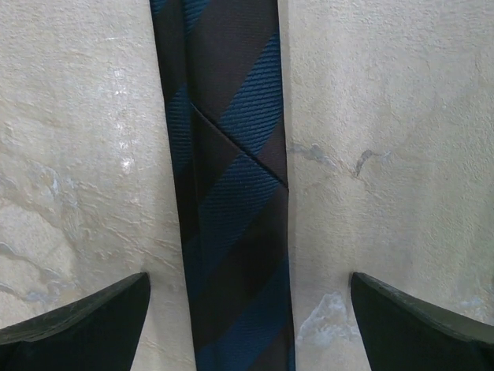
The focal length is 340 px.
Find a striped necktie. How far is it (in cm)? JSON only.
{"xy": [217, 35], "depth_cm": 11.4}
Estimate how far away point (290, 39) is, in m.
0.122
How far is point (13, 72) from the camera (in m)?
0.125
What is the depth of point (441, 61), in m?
0.125
